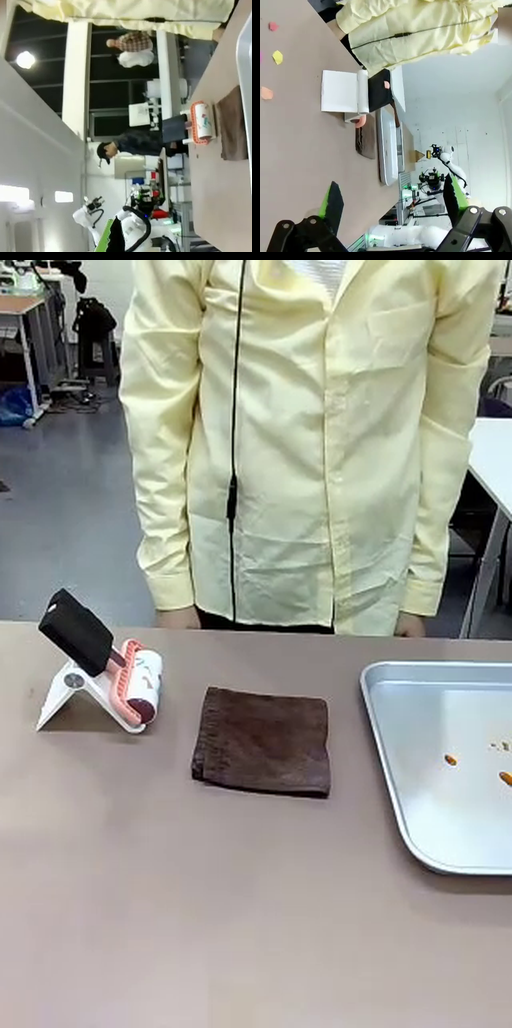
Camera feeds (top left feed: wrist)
**Question:** what is distance of the point at column 6, row 223 to the camera
A: 1.48 meters B: 0.88 meters C: 0.52 meters D: 2.50 meters
**Answer:** D

**Question:** what is distance of the point at column 207, row 245 to the camera
A: 1.27 meters B: 3.92 meters C: 2.23 meters D: 6.90 meters
**Answer:** C

**Question:** what is distance of the point at column 3, row 194 to the camera
A: 1.41 meters B: 0.77 meters C: 2.58 meters
**Answer:** C

**Question:** what is distance of the point at column 98, row 68 to the camera
A: 4.35 meters B: 9.03 meters C: 3.02 meters D: 6.27 meters
**Answer:** D

**Question:** what is distance of the point at column 76, row 167 to the camera
A: 2.95 meters B: 5.45 meters
**Answer:** B

**Question:** what is distance of the point at column 206, row 235 to the camera
A: 0.49 meters B: 0.89 meters
**Answer:** B

